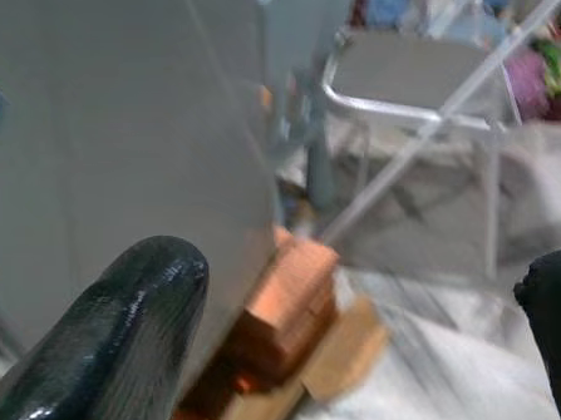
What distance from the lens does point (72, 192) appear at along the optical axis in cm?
44.6

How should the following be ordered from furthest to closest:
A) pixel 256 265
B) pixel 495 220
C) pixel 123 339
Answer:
pixel 495 220, pixel 256 265, pixel 123 339

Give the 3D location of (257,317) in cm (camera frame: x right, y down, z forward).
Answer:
(-3.6, 17.5, 82.5)

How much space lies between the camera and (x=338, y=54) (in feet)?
3.485

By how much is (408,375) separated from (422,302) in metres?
0.185

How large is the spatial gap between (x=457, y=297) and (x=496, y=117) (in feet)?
1.356

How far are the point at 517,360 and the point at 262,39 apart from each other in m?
0.756

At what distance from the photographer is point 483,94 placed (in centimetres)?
84.1

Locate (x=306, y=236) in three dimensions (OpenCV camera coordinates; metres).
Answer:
(0.065, 0.065, 1.231)

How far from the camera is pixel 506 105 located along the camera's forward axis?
36.64 inches

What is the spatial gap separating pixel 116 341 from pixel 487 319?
1.086 m

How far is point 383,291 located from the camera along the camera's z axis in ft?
3.607

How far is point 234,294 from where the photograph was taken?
795 millimetres

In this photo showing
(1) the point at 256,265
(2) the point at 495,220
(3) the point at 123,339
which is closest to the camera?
(3) the point at 123,339

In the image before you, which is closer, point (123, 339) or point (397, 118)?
point (123, 339)

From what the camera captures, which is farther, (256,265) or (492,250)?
(492,250)

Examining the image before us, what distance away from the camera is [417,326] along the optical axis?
1.025m

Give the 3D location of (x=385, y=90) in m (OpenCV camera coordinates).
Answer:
(0.195, -0.219, 0.945)

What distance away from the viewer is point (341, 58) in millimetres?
1048

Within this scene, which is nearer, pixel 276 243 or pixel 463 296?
pixel 276 243

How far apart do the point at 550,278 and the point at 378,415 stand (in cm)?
88.1

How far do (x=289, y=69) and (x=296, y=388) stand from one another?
550 millimetres

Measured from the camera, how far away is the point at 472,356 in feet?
3.163
